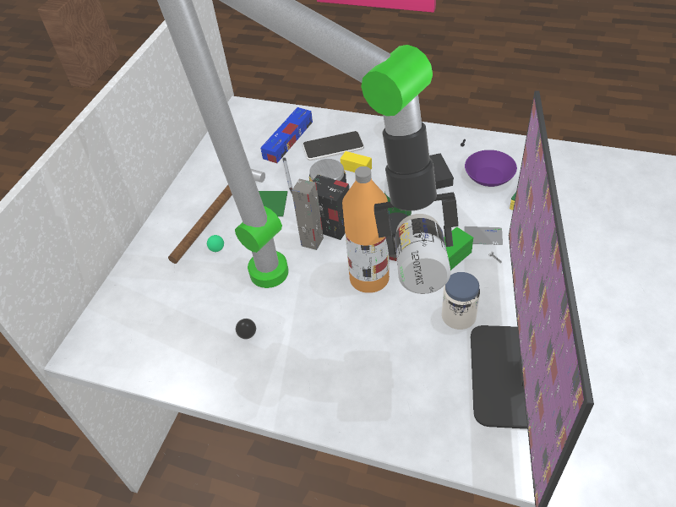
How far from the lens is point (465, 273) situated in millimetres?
1290

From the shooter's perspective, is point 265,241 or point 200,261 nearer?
point 265,241

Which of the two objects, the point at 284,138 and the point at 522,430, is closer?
the point at 522,430

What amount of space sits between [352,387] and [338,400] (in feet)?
0.130

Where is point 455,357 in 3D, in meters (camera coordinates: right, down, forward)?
(0.233, 0.207, 1.292)

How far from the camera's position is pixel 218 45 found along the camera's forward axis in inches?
70.77

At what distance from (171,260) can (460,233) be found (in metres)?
0.661

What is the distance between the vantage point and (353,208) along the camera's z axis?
4.065ft

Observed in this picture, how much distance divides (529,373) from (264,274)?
60.4 cm

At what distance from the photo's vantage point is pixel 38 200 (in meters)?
1.241

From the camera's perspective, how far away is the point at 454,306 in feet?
4.185

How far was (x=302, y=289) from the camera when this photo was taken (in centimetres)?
143.4

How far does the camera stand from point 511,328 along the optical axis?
4.316 feet

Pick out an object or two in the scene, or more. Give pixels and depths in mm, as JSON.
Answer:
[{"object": "hammer", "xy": [207, 220], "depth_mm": 1569}, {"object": "box", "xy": [308, 214], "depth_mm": 1421}, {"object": "phone", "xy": [333, 145], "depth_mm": 1735}, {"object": "card", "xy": [485, 235], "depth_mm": 1497}]

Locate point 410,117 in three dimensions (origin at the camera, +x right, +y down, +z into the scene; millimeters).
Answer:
(98, -184, 887)

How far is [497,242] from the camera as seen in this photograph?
58.23 inches

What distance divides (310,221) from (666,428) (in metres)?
0.799

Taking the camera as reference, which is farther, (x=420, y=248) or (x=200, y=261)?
(x=200, y=261)
